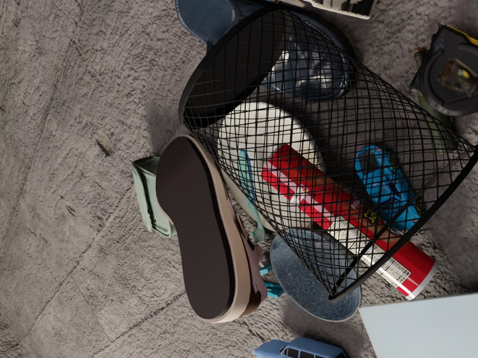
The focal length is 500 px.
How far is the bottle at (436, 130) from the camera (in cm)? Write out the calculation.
Opposite edges: (413, 49), (451, 152)
Actual size across the view: about 10.6 cm
Size in pixels = sqrt((451 - 413)^2 + (152 - 49)^2) = 110 px
Depth = focal length * actual size / size in pixels = 500 * 10.6 / 110 = 48.2 cm
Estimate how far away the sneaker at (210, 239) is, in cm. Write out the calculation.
Opposite edges: (180, 135), (236, 319)
Actual size across the view: about 28.4 cm
Size in pixels = sqrt((236 - 180)^2 + (319 - 135)^2) = 192 px
Depth = focal length * actual size / size in pixels = 500 * 28.4 / 192 = 74.0 cm
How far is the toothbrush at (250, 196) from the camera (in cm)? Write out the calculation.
Opposite edges: (240, 150), (260, 242)
Actual size across the view: about 12.7 cm
Size in pixels = sqrt((260 - 240)^2 + (242 - 150)^2) = 94 px
Depth = focal length * actual size / size in pixels = 500 * 12.7 / 94 = 67.6 cm
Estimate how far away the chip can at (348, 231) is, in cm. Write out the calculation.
Opposite edges: (271, 155), (427, 284)
Actual size across the view: about 22.5 cm
Size in pixels = sqrt((427 - 271)^2 + (284 - 155)^2) = 202 px
Depth = focal length * actual size / size in pixels = 500 * 22.5 / 202 = 55.7 cm
